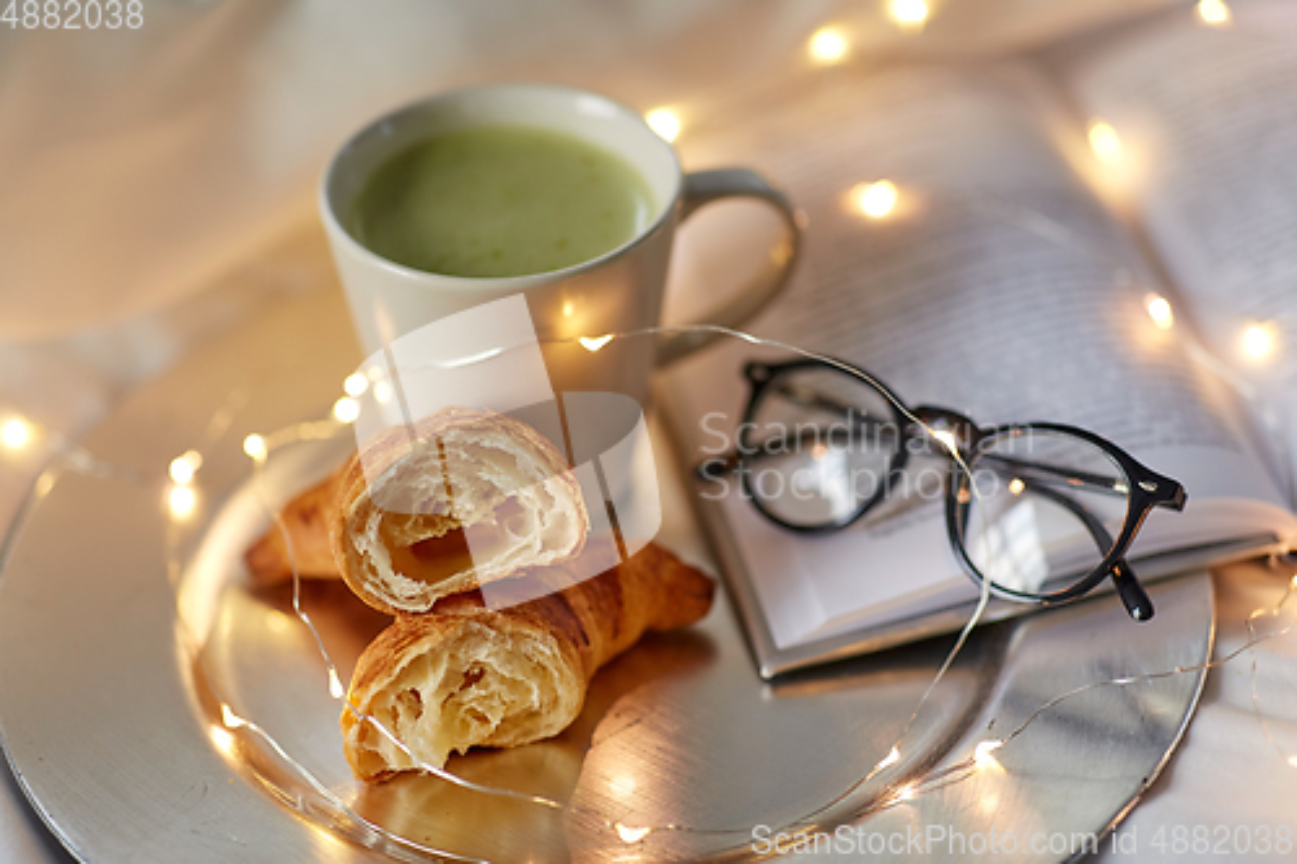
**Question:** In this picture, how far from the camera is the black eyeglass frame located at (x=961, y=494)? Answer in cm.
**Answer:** 43.2cm

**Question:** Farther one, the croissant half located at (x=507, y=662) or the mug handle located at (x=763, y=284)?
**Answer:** The mug handle

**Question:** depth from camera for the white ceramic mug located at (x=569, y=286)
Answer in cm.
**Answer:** 39.9cm

